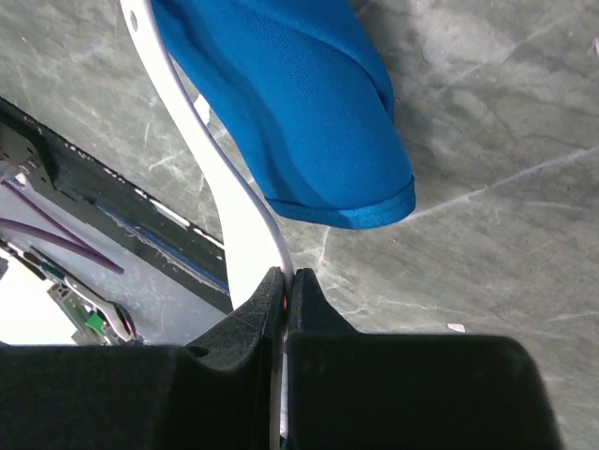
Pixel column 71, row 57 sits 22.4cm from the camera.
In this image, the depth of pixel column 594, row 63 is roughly 10.5cm.
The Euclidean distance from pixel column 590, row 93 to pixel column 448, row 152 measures 4.7cm.
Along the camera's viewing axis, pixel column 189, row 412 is 3.7cm out.
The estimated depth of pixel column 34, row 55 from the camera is 24.3cm.
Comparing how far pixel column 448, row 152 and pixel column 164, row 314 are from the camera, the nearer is pixel column 448, row 152.
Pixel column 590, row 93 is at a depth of 11.1cm.
